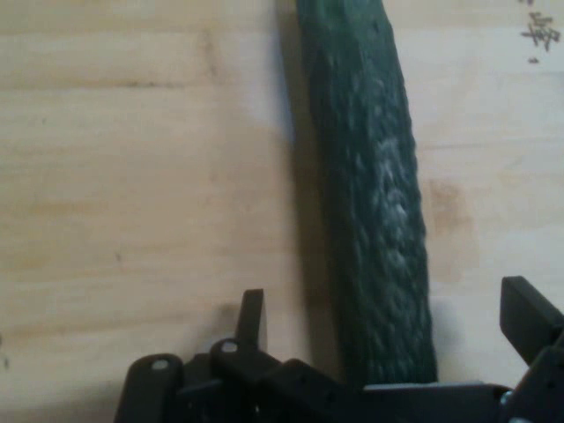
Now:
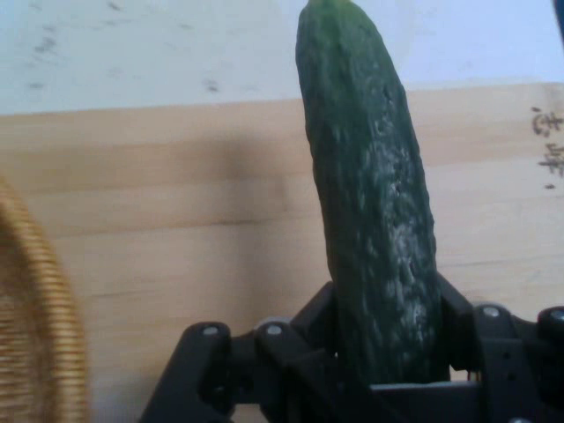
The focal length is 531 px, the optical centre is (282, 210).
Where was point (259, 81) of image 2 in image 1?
out of view
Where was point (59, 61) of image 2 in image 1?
out of view
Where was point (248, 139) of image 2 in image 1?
out of view
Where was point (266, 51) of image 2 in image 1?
out of view
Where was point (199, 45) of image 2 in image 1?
out of view
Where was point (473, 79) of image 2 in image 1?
out of view
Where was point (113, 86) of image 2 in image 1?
out of view
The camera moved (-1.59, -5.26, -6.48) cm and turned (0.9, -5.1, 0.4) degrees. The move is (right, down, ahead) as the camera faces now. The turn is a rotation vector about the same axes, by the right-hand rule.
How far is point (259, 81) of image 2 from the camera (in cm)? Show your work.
In image 1: out of view, so can't triangulate
Depth ~ 30.0 cm
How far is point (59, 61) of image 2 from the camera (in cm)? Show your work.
In image 1: out of view, so can't triangulate
Depth ~ 29.4 cm
